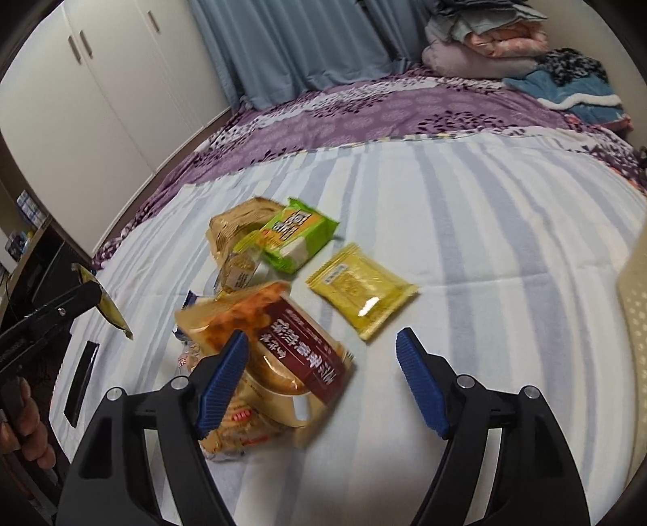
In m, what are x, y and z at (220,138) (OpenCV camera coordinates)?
(-0.510, -0.643, 1.056)

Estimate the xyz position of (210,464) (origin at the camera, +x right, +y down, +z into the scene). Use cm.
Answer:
(-8.6, 15.0, 13.0)

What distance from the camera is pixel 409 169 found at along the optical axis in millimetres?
296

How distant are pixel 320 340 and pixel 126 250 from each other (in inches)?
24.33

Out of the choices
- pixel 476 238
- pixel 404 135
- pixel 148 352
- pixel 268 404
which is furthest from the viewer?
pixel 404 135

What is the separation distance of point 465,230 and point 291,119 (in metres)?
0.908

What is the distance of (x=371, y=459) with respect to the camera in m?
0.111

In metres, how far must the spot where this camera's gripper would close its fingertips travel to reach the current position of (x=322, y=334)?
0.010

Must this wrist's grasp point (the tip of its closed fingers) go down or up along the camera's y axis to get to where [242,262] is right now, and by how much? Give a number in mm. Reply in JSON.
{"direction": "up", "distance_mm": 40}

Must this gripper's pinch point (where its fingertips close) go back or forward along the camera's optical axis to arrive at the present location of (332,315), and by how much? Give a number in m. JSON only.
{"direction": "forward", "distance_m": 0.058}

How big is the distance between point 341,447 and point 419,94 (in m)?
1.019

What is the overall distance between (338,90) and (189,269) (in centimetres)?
116.7

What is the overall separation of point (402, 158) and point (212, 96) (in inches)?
51.41

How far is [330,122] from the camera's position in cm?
72.0

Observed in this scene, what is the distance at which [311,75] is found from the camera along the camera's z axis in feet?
3.565

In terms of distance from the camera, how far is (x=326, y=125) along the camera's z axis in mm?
710

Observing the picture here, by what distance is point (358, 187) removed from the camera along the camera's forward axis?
29.7 centimetres

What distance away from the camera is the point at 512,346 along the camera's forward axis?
120mm

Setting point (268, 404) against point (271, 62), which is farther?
point (271, 62)

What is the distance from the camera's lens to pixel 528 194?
192 millimetres

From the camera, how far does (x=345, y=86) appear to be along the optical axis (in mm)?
1041

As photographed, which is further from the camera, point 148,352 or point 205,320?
point 148,352

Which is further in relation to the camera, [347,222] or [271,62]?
[271,62]

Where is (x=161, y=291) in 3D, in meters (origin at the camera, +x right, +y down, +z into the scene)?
(-0.228, 0.035, 0.299)

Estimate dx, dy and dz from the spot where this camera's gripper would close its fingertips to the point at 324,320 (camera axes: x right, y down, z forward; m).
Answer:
(0.001, 0.004, 0.057)

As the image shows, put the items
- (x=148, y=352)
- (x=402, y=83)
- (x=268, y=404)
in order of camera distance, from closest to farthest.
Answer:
1. (x=268, y=404)
2. (x=148, y=352)
3. (x=402, y=83)

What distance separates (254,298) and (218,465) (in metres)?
0.137
